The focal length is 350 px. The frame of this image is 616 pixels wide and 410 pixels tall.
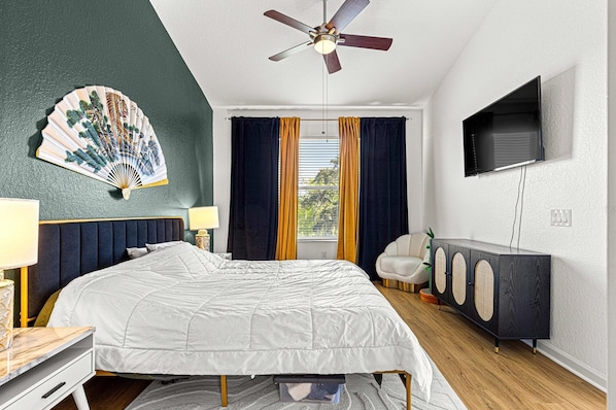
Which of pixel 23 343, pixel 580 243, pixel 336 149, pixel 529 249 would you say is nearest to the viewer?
pixel 23 343

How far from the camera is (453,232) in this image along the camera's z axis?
4116 millimetres

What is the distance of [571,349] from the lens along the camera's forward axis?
2220mm

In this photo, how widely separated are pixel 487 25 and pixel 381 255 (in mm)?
2987

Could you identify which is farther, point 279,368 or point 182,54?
point 182,54

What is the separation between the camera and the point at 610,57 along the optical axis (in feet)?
1.69

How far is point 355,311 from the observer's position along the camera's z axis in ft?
5.91

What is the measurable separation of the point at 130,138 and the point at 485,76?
3227mm

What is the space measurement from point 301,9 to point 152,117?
64.9 inches

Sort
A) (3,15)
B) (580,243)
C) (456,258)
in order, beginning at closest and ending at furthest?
1. (3,15)
2. (580,243)
3. (456,258)

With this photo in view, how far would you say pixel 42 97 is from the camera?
1860mm

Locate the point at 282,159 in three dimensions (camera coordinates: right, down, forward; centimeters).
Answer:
(-38, -69, 523)

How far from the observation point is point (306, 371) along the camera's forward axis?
1706 millimetres

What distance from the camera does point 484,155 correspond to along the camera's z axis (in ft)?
10.4

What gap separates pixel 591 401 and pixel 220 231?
452 cm

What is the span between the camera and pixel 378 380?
192cm

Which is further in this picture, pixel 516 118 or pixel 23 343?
pixel 516 118

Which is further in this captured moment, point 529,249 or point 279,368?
point 529,249

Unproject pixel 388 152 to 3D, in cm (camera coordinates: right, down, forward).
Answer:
(123, -79, 525)

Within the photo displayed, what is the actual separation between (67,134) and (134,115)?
0.81 m

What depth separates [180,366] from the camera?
172 centimetres

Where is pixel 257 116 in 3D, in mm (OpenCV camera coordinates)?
(-776, -1344, 5320)

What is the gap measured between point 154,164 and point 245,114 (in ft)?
8.15
